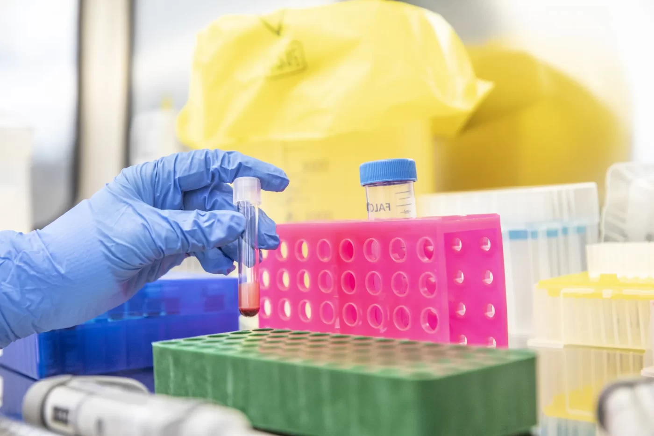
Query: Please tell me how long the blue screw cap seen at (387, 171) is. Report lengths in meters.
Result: 0.034
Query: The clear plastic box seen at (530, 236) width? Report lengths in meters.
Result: 0.134
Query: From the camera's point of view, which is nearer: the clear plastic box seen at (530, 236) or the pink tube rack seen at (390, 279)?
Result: pink tube rack
